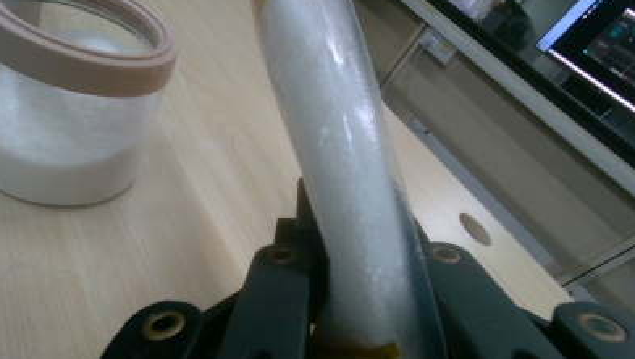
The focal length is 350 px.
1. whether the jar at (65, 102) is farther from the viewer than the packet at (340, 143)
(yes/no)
yes
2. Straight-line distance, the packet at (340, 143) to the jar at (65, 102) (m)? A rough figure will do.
approximately 0.13 meters
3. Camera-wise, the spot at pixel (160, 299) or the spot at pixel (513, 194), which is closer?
the spot at pixel (160, 299)
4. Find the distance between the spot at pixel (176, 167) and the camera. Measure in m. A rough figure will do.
approximately 0.24 meters
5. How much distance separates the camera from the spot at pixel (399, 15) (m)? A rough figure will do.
approximately 1.26 meters
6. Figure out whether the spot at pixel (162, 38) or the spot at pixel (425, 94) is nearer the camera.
the spot at pixel (162, 38)
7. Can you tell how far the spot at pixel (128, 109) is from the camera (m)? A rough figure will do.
approximately 0.16 meters
